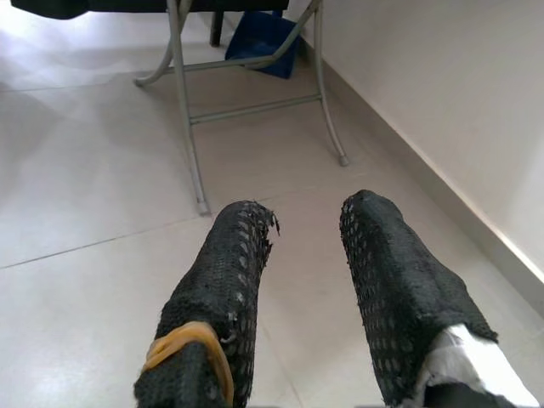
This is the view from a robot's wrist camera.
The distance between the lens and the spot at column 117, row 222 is 83.2 centimetres.
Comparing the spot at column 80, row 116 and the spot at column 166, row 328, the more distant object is the spot at column 80, row 116.
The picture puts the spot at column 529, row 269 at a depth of 93.1 centimetres.
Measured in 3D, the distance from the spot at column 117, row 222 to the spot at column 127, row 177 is 13.5 centimetres.
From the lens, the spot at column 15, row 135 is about 90.6 centimetres away.
